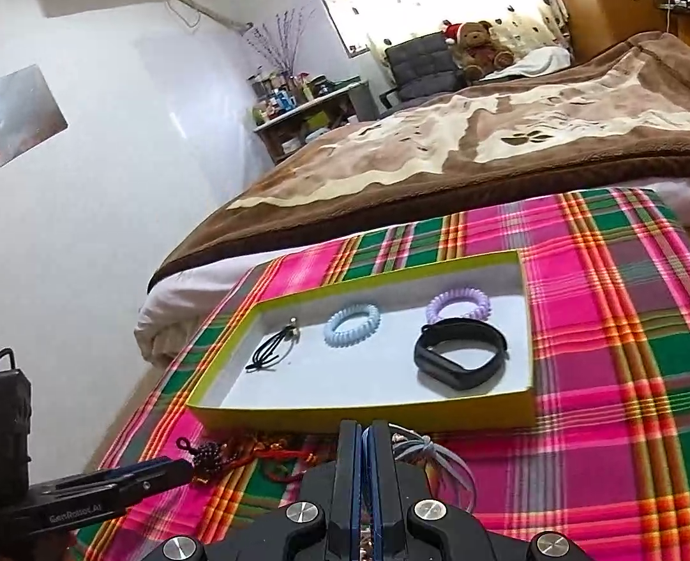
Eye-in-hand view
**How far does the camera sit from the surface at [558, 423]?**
7.6 inches.

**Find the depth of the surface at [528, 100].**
47.1 inches.

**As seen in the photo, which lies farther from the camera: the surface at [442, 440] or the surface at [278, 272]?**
The surface at [278, 272].

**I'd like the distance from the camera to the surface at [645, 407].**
6.6 inches.

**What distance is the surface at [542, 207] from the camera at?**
15.7 inches.

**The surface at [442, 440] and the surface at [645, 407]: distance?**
5.0 inches.

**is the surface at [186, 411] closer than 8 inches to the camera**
No.

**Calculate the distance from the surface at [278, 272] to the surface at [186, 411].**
9.8 inches.

